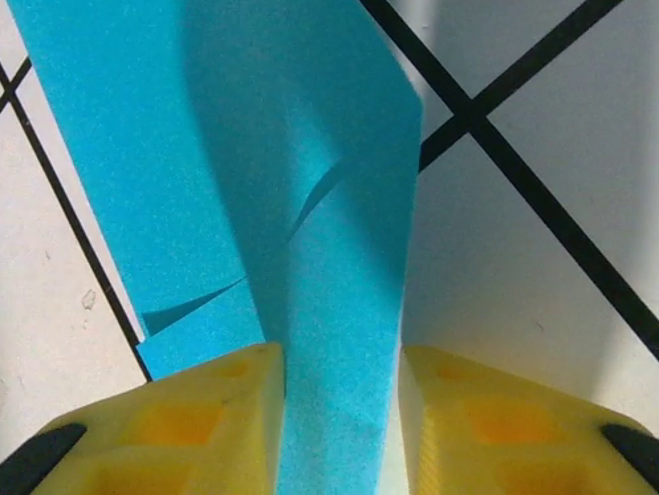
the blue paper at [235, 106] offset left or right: Left by 0.022 meters
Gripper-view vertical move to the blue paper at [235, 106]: Up
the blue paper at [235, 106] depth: 0.110 meters
